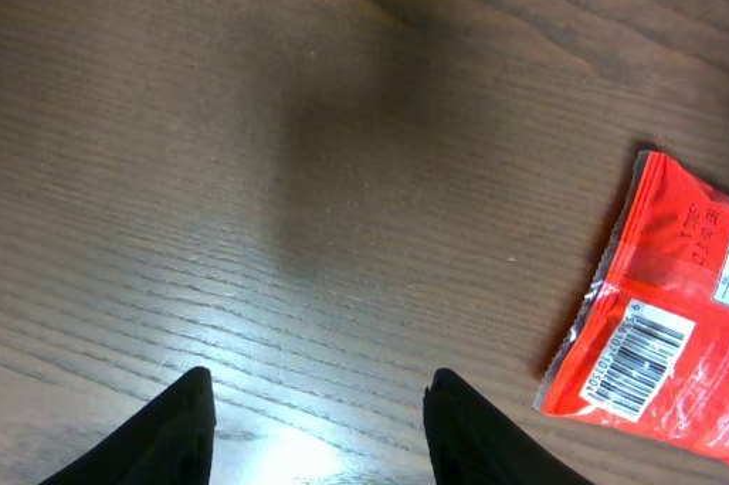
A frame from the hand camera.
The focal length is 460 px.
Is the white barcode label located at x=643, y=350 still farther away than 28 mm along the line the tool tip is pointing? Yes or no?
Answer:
Yes
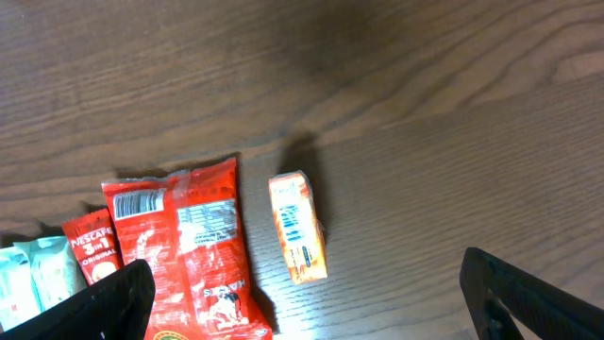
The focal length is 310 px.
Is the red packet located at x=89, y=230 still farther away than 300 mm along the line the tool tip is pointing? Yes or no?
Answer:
No
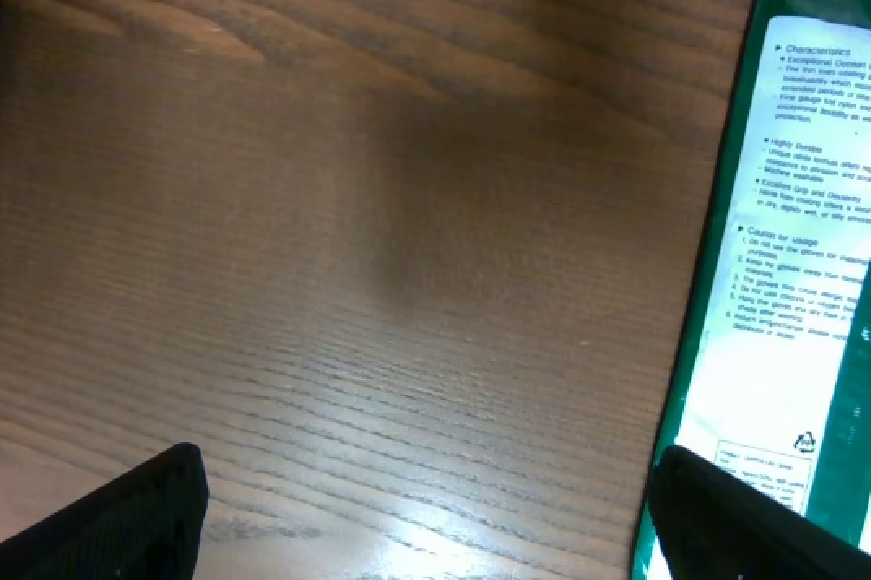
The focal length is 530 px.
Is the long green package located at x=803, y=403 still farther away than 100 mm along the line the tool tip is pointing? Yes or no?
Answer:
No
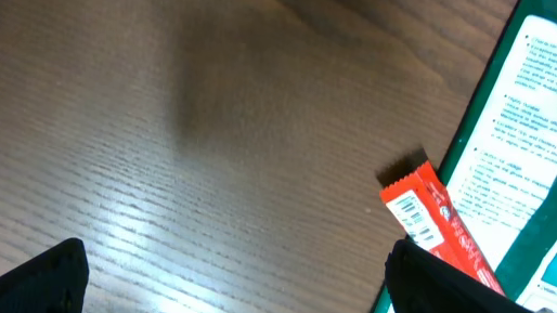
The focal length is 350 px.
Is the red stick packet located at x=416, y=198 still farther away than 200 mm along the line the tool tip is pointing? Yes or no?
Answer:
No
